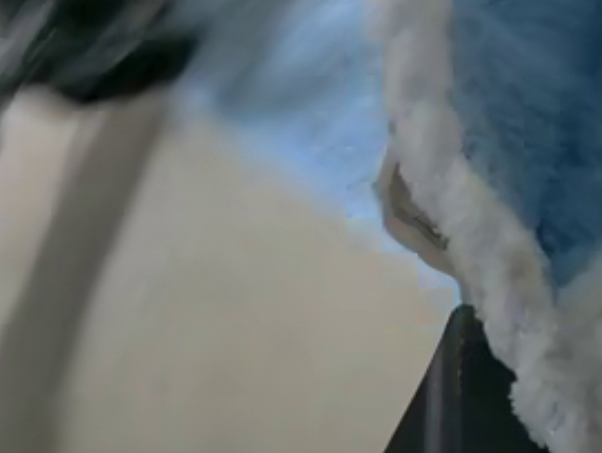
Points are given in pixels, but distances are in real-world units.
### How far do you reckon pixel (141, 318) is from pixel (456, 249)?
11.0 inches

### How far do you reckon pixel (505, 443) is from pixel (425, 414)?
0.3 inches

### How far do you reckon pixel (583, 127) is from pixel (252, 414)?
7.8 inches

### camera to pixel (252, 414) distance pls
10.9 inches

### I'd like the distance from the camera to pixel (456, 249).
2.8 inches

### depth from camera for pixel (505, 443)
2.5 inches

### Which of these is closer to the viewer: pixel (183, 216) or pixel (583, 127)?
Pixel (583, 127)

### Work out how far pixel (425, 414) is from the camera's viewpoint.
2.6 inches

